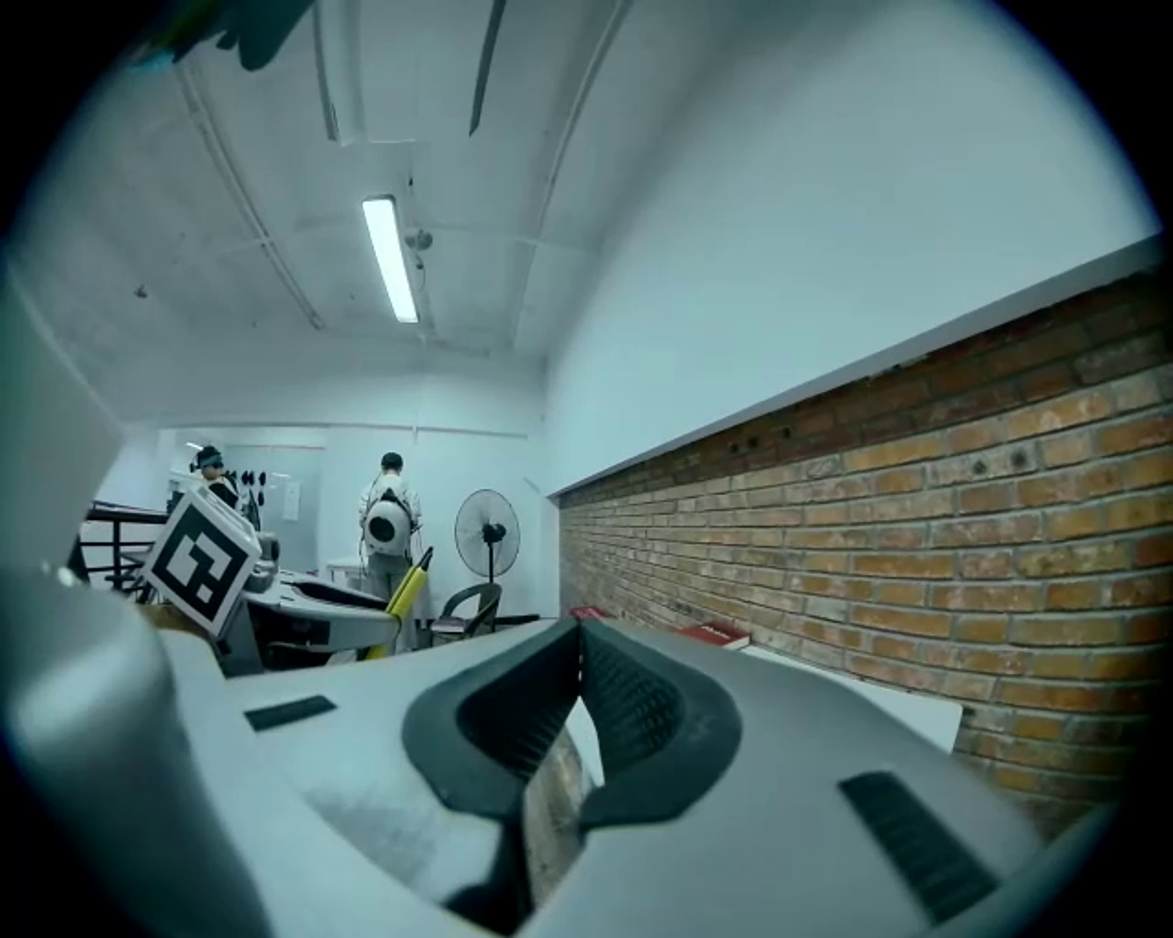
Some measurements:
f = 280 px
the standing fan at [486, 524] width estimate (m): 0.56
